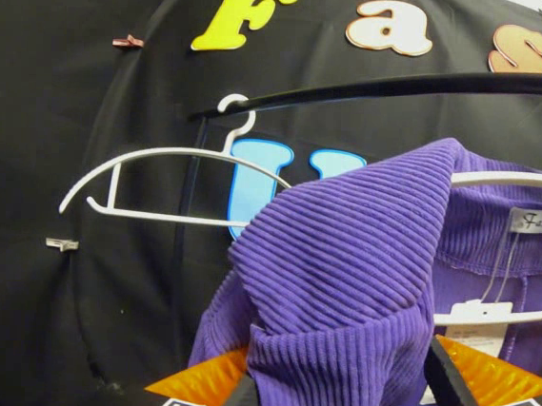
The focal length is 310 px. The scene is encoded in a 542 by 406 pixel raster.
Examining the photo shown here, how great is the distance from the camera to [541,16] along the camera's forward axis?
492 mm

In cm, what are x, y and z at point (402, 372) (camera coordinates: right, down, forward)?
(4.9, 8.1, 10.0)

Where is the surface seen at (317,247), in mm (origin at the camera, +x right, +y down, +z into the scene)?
(15, 17, 99)

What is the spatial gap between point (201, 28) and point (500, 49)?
893mm

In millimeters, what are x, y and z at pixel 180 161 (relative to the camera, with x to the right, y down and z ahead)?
(-245, -122, 781)

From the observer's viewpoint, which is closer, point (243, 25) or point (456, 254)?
point (456, 254)

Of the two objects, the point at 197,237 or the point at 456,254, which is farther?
the point at 197,237

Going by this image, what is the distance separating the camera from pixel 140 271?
0.806 m

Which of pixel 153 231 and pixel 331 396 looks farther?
pixel 153 231

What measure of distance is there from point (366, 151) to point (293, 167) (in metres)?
0.165

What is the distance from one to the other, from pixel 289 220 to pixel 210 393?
79 millimetres

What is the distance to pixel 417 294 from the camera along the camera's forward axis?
3.45 inches

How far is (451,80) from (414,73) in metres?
0.550

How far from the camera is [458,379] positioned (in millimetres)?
78

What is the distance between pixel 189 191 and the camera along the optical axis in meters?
0.488

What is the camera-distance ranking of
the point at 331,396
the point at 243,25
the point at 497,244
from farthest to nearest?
the point at 243,25 > the point at 497,244 > the point at 331,396

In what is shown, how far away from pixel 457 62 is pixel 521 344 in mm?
740

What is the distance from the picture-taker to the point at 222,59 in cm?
76.5

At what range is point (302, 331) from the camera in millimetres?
90

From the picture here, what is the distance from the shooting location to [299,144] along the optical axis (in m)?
0.673

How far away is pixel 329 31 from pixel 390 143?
394 millimetres

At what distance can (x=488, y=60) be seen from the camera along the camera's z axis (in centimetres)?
55.1

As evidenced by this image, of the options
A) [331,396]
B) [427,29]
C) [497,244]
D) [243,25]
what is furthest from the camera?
[243,25]
